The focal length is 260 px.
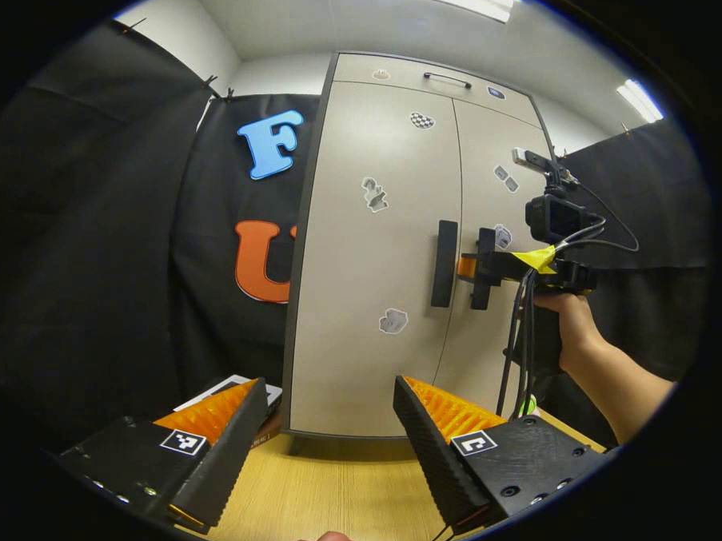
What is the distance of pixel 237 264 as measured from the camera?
29.25 inches

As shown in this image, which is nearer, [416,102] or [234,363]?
[416,102]

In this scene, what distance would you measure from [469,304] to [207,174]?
0.88m

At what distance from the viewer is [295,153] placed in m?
0.79

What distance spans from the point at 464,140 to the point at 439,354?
427 mm

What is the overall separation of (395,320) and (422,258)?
0.12 metres

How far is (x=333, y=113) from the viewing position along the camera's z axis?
0.36 m

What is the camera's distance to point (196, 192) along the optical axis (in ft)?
2.26

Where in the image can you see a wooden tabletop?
(325,491)

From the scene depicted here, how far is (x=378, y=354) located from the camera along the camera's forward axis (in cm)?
38.7

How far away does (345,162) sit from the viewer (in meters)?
0.37

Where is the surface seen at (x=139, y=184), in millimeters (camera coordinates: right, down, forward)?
(-611, -278, 474)

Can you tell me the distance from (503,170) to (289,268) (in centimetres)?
65.2

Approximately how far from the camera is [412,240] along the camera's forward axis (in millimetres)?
382

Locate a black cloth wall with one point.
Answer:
(92,244)

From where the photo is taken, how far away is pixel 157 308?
1.896 ft

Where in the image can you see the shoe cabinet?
(380, 244)

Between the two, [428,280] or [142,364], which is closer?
[428,280]

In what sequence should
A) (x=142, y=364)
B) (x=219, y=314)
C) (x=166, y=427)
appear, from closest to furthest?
(x=166, y=427)
(x=142, y=364)
(x=219, y=314)

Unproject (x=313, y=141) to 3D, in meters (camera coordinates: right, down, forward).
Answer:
(-0.073, -0.243, 0.366)
